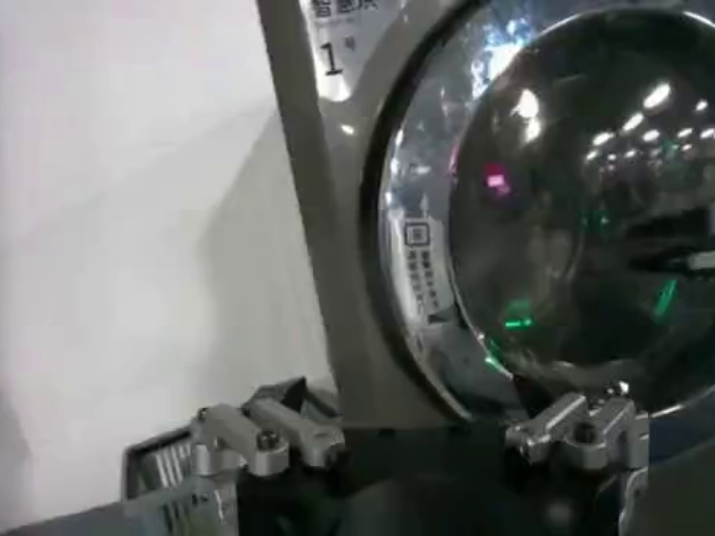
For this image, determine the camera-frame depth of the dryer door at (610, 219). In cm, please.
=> 60.2 cm
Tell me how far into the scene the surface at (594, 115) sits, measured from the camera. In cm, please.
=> 57.3 cm
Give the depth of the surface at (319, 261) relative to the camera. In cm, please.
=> 52.7 cm
